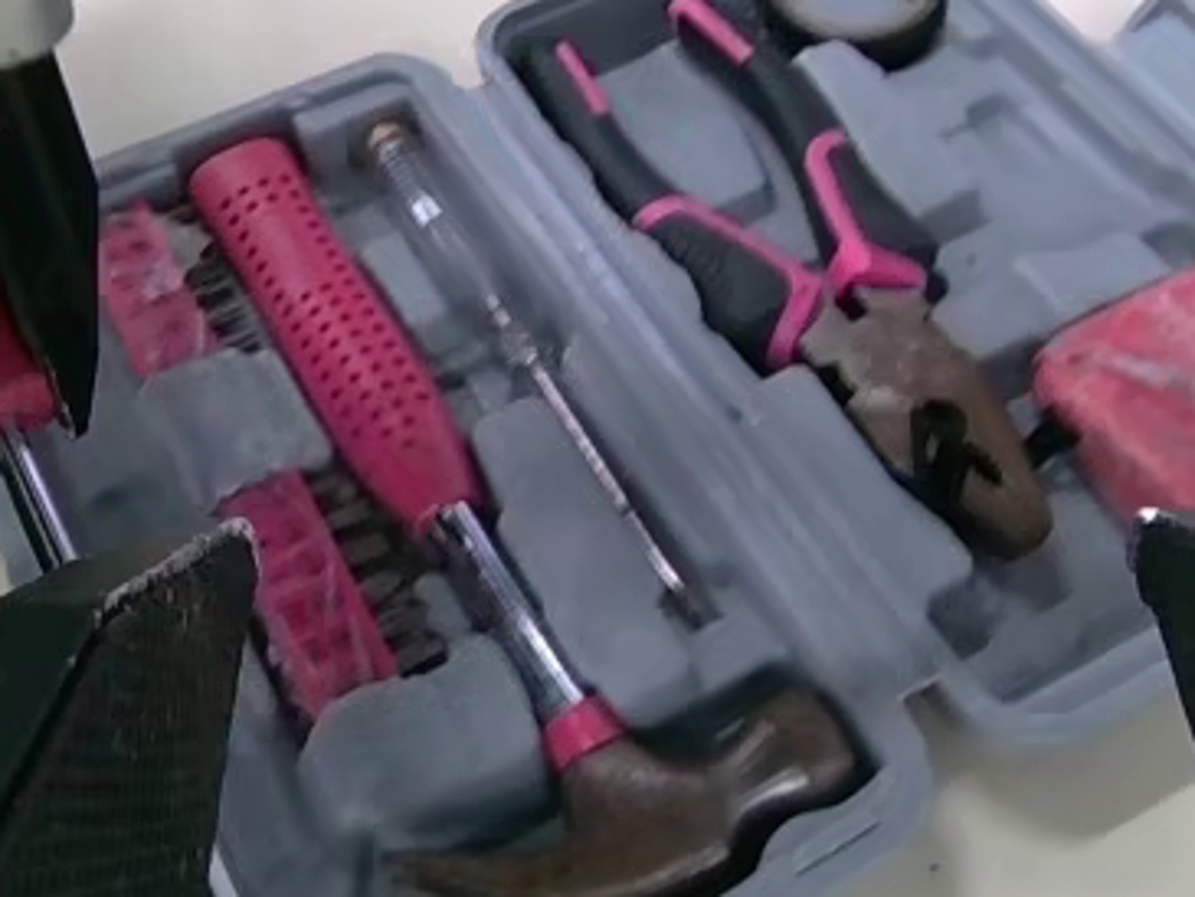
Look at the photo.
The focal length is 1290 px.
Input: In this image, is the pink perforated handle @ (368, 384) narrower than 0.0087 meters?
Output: No
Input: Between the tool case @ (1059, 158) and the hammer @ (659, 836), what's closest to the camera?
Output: hammer
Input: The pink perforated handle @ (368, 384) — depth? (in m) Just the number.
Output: 0.243
